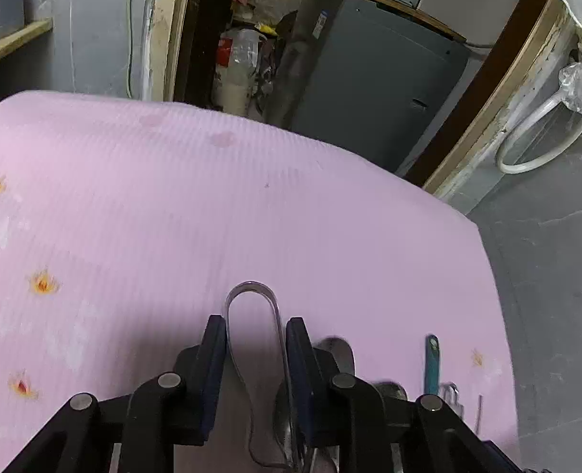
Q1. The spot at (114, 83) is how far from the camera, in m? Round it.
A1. 0.43 metres from the camera.

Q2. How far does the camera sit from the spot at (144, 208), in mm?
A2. Looks like 133 millimetres.

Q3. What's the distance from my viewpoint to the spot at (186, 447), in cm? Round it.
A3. 9 centimetres from the camera.

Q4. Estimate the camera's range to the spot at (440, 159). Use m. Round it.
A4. The depth is 0.68 metres.

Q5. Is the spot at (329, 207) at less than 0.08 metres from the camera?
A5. Nope

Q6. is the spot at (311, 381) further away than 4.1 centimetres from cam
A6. Yep

